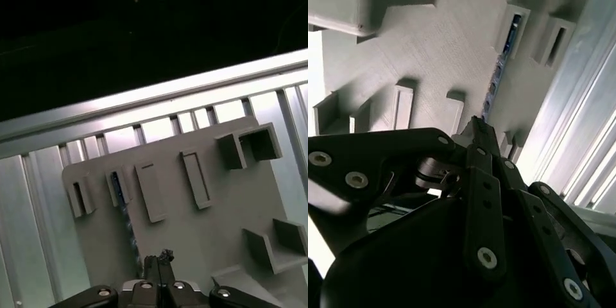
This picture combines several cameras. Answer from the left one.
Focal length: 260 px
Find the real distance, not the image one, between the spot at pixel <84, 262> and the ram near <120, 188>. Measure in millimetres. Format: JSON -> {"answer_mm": 87}
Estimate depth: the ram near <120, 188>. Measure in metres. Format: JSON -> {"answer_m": 0.230}
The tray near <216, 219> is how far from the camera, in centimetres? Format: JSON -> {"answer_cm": 25.7}
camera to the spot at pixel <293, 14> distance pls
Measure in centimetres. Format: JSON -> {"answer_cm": 113.7}
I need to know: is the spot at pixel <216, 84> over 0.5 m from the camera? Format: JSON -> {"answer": false}
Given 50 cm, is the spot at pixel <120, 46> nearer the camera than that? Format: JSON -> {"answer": false}
